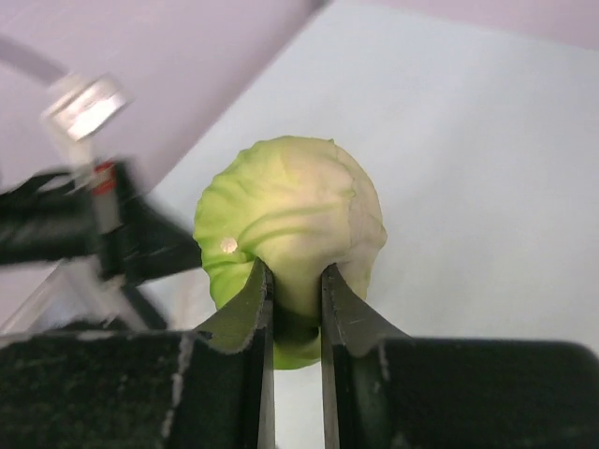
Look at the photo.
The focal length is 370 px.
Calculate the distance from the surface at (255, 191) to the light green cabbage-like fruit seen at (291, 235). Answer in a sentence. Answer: A straight line from the surface at (255, 191) to the light green cabbage-like fruit seen at (291, 235) would be 1.0 inches long.
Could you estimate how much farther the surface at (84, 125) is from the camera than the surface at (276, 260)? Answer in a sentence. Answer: Depth-wise, the surface at (84, 125) exceeds the surface at (276, 260) by 4.8 inches.
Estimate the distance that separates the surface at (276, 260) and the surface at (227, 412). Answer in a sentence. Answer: Taking depth into account, the surface at (276, 260) and the surface at (227, 412) are 3.2 inches apart.
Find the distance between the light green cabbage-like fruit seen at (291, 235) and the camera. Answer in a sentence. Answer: The light green cabbage-like fruit seen at (291, 235) lies at roughly 5.2 inches from the camera.
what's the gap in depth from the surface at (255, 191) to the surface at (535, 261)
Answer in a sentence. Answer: The additional distance from the camera to the surface at (535, 261), beyond the surface at (255, 191), is 11.2 inches.
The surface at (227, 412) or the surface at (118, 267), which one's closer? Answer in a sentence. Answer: Looking at the surface at (118, 267) and the surface at (227, 412), what sits nearer the lens is the surface at (227, 412).
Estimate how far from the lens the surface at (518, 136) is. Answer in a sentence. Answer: From the look of it, the surface at (518, 136) is 19.9 inches from the camera.
